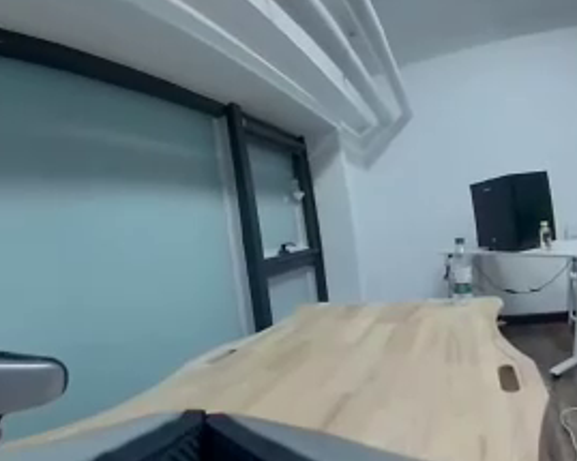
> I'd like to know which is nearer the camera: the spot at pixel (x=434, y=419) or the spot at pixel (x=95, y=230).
the spot at pixel (x=434, y=419)
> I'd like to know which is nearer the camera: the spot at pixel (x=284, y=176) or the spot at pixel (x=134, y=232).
the spot at pixel (x=134, y=232)
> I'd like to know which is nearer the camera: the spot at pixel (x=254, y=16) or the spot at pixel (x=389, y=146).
the spot at pixel (x=254, y=16)
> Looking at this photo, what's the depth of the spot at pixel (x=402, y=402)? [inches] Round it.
21 inches
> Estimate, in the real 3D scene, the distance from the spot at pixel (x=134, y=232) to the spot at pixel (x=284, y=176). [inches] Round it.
55 inches
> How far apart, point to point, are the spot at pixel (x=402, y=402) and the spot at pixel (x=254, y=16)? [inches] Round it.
60 inches
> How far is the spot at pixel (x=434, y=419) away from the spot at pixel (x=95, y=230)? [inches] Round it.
41 inches
